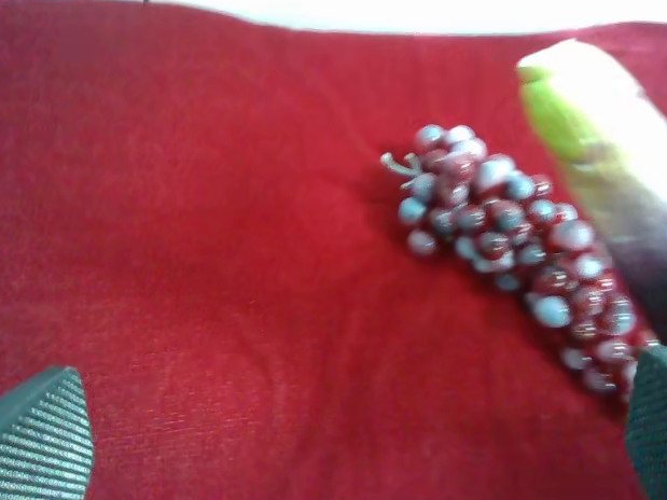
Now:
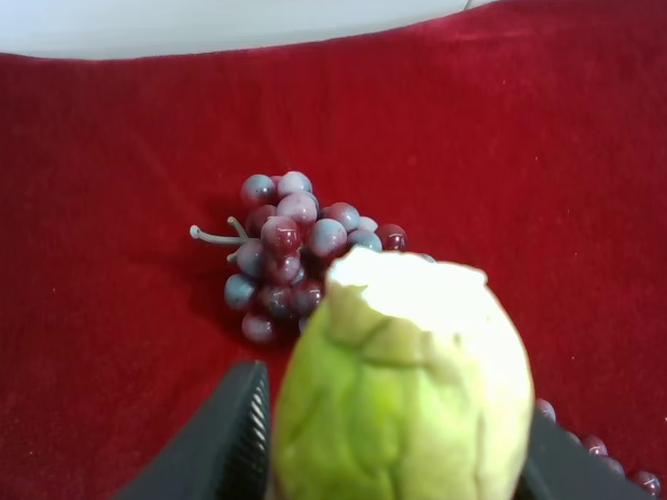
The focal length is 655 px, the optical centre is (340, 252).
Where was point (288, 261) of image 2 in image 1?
[460, 188]
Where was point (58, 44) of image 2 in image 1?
[269, 12]
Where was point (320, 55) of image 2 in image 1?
[473, 46]
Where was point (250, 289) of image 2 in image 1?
[422, 210]
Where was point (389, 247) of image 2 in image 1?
[535, 191]
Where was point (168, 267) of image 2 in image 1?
[351, 189]
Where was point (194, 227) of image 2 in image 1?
[386, 155]
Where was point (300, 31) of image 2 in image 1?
[454, 26]
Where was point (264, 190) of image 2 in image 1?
[433, 139]
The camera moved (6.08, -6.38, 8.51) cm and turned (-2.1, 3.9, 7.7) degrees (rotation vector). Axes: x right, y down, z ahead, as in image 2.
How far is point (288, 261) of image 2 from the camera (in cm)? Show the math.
Match in image 1: (460, 188)
Lens distortion: small
With the camera's turn undone = (460, 188) rotated by (2.1, -3.9, -7.7) degrees = (404, 152)
Shift in x = 404 − 288 = 116 px
Pixels from centre = 404 − 340 = 64 px
Depth = (focal length × move right − pixels from centre × move ahead) / shift = (655 × 6.08 − 64 × 8.51) / 116 = (3982.4 − 544.64) / 116 = 3437.76 / 116 = 29.6 cm
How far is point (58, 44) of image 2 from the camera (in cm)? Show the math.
Match in image 1: (269, 12)
Lens distortion: small
With the camera's turn undone = (269, 12) rotated by (2.1, -3.9, -7.7) degrees = (188, -3)
Shift in x = 188 − 58 = 130 px
Pixels from centre = 188 − 340 = -152 px
Depth = (focal length × move right − pixels from centre × move ahead) / shift = (655 × 6.08 − (-152) × 8.51) / 130 = (3982.4 − (-1293.52)) / 130 = 5275.92 / 130 = 40.6 cm
